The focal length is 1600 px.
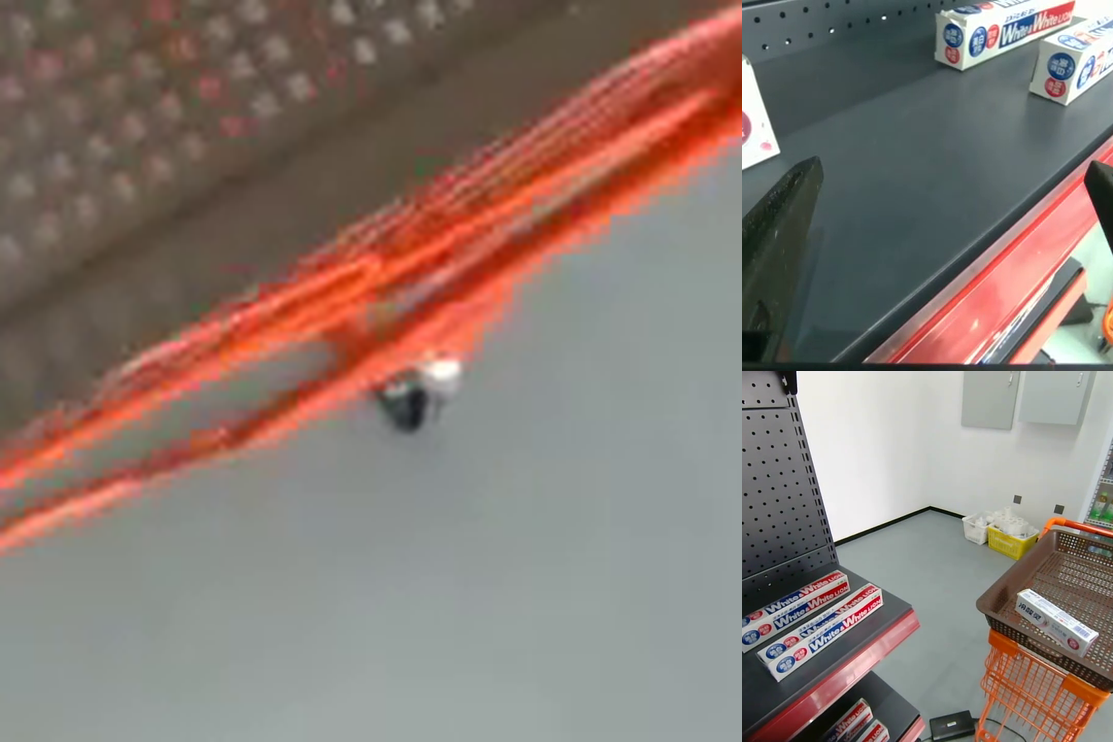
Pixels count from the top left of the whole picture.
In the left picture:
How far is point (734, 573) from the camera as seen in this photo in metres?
1.33

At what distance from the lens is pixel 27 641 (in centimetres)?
109.5

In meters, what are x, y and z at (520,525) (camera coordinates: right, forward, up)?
(0.116, 1.264, -0.123)

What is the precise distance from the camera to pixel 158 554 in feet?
3.76

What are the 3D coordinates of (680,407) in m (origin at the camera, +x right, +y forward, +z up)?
(0.256, 1.347, -0.033)

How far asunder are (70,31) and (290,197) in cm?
9.4

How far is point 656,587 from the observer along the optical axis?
1.29 metres

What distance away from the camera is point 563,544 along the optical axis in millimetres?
1275

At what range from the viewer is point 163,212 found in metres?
0.39

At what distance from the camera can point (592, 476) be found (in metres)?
1.30

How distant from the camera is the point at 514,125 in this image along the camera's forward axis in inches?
13.74

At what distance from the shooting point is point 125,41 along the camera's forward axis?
39.4 cm

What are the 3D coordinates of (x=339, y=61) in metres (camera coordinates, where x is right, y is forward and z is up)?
(-0.009, 0.414, 0.077)
